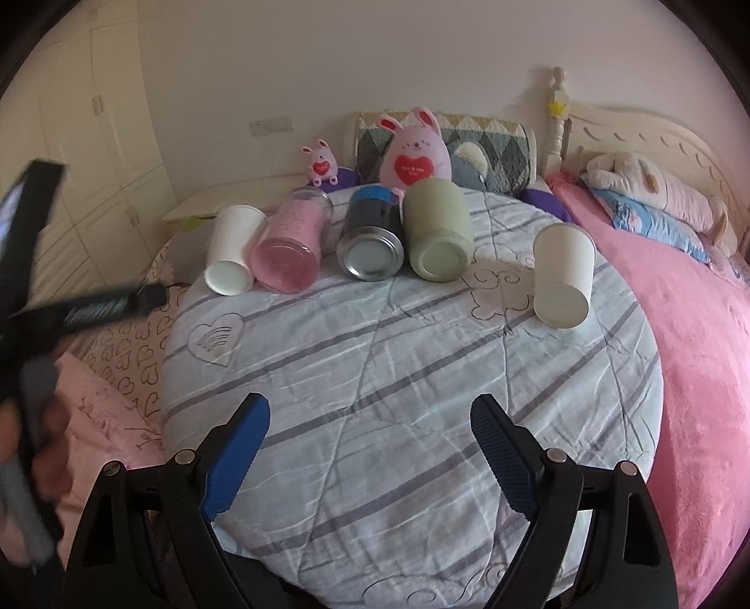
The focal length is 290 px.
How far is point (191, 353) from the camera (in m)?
0.227
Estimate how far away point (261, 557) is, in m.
0.123
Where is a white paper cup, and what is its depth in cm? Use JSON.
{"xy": [231, 250], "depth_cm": 25.4}
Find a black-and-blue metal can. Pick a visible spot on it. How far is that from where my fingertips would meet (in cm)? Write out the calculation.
Where the fingertips would meet: at (371, 400), depth ≈ 12.9 cm
Black-and-blue metal can: at (372, 234), depth ≈ 24.6 cm
Ahead = object depth − fingertip depth = 24.6 − 12.9 = 11.7 cm
Right of the fingertips ≈ 0.2 cm
Down from the fingertips ≈ -11.2 cm
Straight-line distance = √(ahead² + right² + down²) = √(11.7² + 0.2² + (-11.2)²) = 16.2 cm
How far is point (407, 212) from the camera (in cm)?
28.0
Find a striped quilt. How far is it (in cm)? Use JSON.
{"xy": [375, 374], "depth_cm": 20.5}
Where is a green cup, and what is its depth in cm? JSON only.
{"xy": [438, 231], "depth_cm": 24.0}
